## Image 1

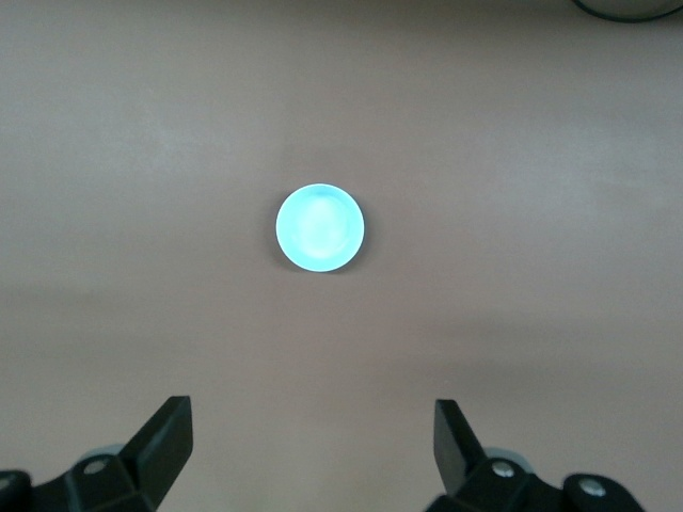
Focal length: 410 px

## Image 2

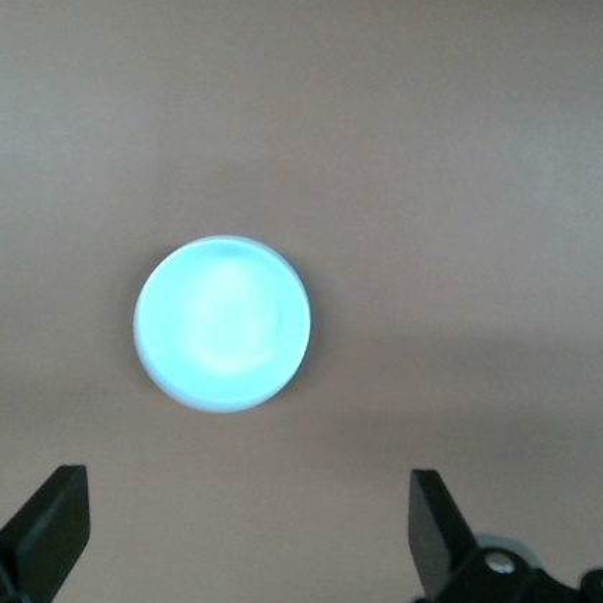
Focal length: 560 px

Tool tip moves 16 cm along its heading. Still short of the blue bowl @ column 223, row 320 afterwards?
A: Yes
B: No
A
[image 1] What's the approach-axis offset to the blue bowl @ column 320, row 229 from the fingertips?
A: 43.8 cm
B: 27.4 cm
A
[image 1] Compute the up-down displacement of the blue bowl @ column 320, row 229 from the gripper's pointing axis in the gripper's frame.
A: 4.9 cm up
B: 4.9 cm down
A
